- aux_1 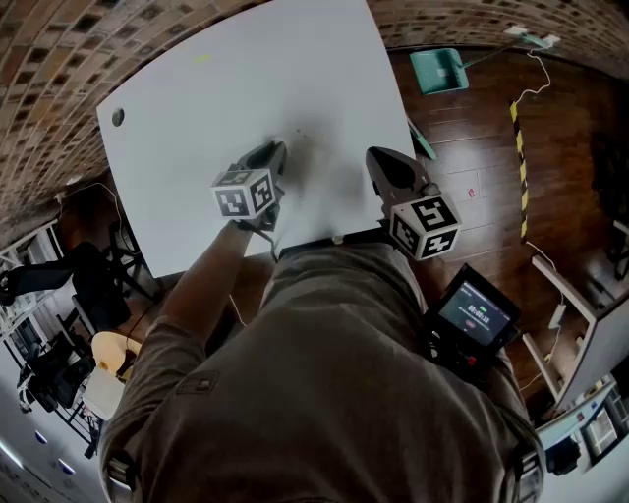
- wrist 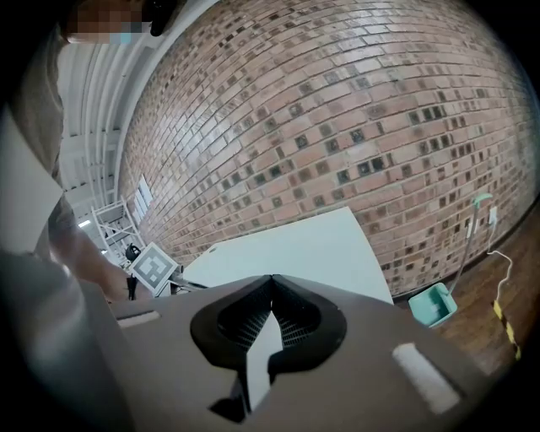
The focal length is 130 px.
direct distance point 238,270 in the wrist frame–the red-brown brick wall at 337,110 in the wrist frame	641 mm
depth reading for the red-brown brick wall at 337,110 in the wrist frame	347 mm
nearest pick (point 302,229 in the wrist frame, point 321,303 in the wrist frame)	point 321,303 in the wrist frame
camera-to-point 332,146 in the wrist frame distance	402 mm
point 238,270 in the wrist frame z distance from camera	379 mm
